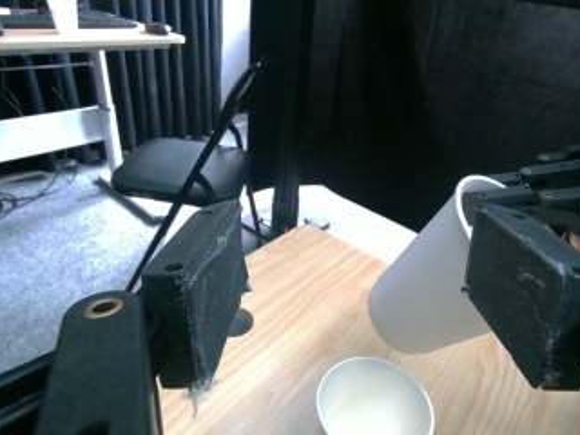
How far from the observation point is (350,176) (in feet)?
5.184

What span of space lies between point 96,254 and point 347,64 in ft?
3.840

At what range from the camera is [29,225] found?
1.654 metres

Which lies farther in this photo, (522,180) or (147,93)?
(147,93)

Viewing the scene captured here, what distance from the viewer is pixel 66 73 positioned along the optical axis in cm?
183.0

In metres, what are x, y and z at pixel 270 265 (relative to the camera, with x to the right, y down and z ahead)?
(-0.027, 0.072, 0.595)

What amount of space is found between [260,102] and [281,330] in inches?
44.20

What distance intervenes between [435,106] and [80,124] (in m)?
1.445

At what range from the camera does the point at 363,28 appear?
1.335 metres

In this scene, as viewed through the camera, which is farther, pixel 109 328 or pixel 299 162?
pixel 299 162

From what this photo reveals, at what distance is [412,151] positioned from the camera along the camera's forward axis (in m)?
1.345

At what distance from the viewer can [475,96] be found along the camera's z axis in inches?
45.25

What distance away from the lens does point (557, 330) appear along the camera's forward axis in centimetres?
6.9

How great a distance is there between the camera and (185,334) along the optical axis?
7.5 centimetres

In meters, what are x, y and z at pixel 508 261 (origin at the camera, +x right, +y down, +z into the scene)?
(0.049, 0.010, 0.085)

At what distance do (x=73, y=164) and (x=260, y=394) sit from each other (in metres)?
2.064

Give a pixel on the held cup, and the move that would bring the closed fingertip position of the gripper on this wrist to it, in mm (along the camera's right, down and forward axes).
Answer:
(425, 280), offset (68, 33, 135)
